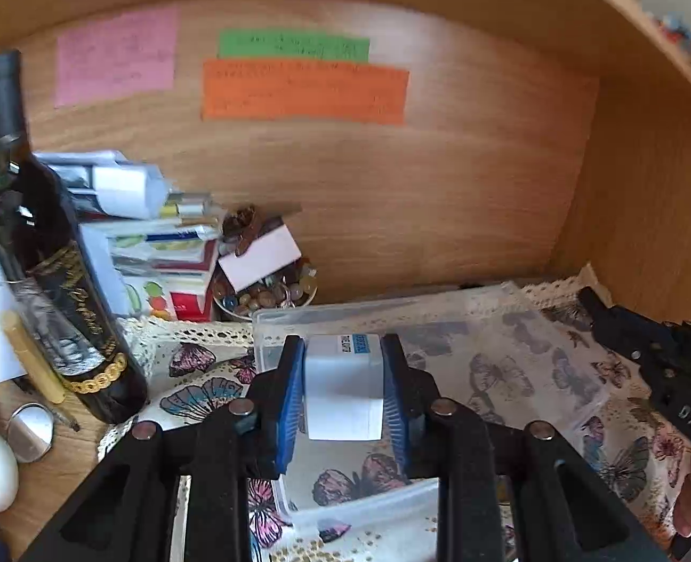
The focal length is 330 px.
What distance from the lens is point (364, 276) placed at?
0.420 metres

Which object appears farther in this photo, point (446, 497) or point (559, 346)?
point (559, 346)

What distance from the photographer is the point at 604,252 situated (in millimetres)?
367

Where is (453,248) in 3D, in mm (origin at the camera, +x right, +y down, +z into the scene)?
(146, -42, 427)

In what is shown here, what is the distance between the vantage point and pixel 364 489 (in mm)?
203

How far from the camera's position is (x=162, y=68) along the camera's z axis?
0.226 meters

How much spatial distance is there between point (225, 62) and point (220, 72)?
0.036 ft

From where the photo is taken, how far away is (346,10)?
0.762 feet

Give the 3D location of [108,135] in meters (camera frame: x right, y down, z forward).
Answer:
(-0.245, -0.146, 0.248)

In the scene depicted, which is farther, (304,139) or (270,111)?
(304,139)

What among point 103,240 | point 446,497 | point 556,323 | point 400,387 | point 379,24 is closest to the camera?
point 446,497

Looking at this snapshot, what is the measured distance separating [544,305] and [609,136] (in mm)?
269

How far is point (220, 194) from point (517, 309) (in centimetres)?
38.7

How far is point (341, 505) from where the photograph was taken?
0.137 m

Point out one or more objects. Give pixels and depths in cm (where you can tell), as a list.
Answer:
- butterfly cloth (205,387): 25.1 cm
- round mirror (29,431)
- dark wine bottle (50,269)
- small white box (343,387): 10.9 cm
- clear plastic tray (450,322)

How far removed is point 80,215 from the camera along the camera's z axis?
0.579 feet

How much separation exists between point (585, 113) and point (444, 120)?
0.249 meters

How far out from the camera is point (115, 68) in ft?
0.687
